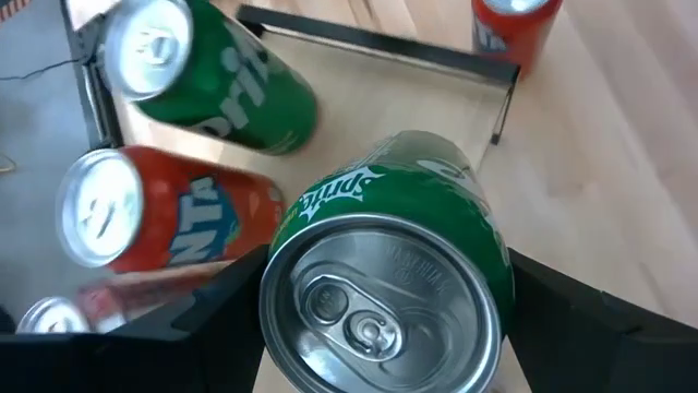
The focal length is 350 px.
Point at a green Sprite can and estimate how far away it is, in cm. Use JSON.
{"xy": [386, 296], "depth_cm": 8.2}
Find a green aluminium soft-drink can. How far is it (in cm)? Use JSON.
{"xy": [190, 66], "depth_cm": 15.5}
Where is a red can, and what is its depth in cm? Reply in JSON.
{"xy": [160, 209], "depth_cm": 16.2}
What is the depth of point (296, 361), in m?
0.088
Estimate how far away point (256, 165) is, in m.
0.279
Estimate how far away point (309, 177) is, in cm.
26.4
